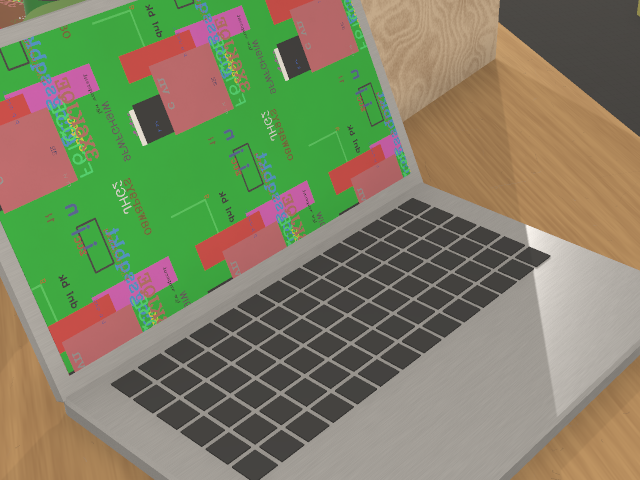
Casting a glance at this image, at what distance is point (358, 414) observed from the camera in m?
0.56

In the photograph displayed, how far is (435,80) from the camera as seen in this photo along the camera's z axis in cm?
89.9

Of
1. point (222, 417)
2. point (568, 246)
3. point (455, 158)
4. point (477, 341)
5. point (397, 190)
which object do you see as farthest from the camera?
point (455, 158)

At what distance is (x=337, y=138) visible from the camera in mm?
716

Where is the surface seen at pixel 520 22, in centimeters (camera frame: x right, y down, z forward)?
(51.0, -55.3, 274.5)

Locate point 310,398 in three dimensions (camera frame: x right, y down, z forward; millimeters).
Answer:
(-5, 84, 571)

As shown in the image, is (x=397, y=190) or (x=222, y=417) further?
(x=397, y=190)

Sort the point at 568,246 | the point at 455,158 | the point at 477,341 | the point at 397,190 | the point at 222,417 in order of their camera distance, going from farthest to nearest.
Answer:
1. the point at 455,158
2. the point at 397,190
3. the point at 568,246
4. the point at 477,341
5. the point at 222,417

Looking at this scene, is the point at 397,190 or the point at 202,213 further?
the point at 397,190

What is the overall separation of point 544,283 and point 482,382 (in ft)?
0.34

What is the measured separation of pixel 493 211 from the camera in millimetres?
731

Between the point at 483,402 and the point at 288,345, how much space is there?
115mm

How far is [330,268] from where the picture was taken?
67.5 cm

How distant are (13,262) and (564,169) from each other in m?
0.42

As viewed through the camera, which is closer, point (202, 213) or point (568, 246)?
point (202, 213)

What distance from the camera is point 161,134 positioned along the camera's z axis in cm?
62.5

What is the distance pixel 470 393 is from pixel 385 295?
0.322 feet

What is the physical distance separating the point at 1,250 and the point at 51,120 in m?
0.08

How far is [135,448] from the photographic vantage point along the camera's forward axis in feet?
1.78

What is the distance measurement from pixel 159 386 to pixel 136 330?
1.63 inches

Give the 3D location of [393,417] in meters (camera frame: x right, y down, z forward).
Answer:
(0.038, 0.092, 0.559)

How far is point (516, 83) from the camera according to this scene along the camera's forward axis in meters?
0.93

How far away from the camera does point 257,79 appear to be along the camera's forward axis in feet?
2.21
